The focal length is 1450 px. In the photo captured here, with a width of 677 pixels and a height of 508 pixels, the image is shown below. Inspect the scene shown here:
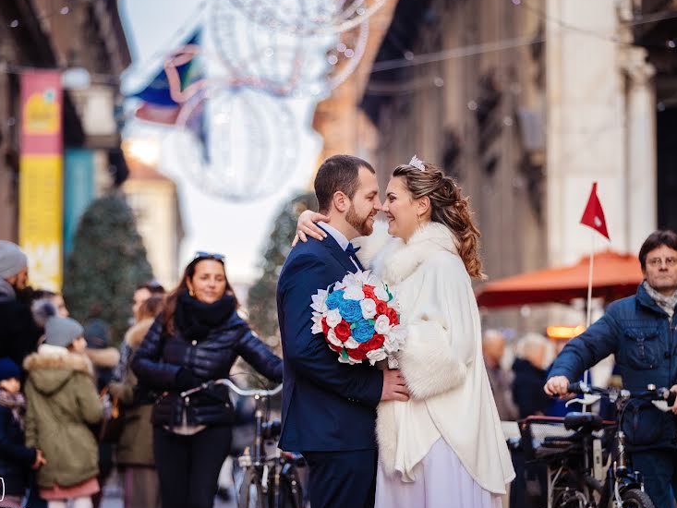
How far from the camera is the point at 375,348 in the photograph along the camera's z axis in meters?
5.64

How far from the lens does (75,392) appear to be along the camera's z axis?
9865 millimetres

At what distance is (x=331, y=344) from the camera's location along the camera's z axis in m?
5.68

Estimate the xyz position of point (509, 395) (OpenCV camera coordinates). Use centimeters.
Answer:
(178, 148, 1505)

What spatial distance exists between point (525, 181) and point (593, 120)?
175 inches

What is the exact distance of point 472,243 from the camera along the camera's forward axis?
612cm

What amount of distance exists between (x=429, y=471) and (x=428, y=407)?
255mm

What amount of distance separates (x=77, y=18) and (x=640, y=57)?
26401mm

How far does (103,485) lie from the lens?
41.9 ft

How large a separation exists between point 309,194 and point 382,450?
14190mm

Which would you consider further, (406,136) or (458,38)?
(406,136)

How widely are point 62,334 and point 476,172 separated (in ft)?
95.7

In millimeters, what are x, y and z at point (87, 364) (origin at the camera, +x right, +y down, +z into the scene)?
(-1736, 763, 9991)

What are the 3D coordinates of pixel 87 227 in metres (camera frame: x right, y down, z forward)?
(-5.12, -0.54, 29.48)

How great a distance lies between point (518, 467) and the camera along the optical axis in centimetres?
933

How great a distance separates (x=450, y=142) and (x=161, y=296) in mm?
31300

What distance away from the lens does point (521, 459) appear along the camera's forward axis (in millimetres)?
9278

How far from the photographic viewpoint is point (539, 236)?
2818cm

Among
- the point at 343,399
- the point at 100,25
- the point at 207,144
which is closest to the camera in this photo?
the point at 343,399

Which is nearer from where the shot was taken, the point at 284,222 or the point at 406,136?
the point at 284,222

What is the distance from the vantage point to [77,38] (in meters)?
46.0

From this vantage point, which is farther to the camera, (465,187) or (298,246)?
(465,187)

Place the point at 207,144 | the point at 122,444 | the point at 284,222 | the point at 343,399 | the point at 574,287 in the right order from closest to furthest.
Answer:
the point at 343,399 → the point at 122,444 → the point at 574,287 → the point at 284,222 → the point at 207,144
